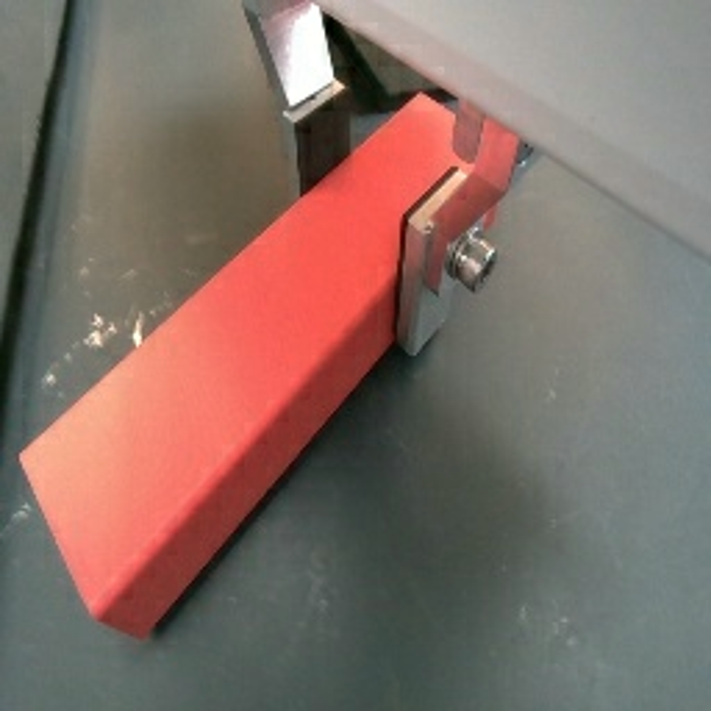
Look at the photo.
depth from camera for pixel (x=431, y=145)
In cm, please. approx. 15.8 cm
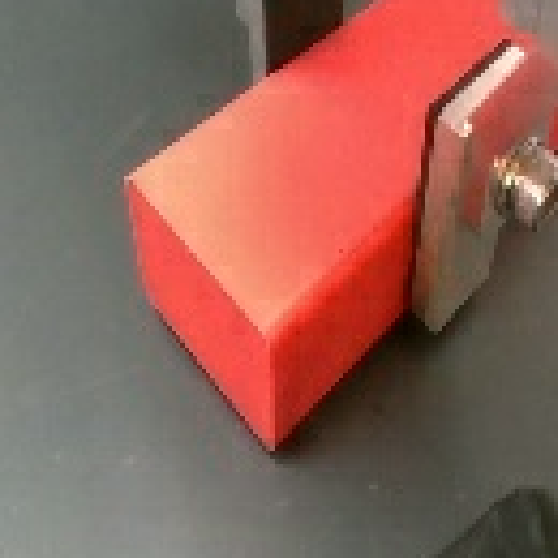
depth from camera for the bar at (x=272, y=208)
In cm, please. approx. 12.2 cm
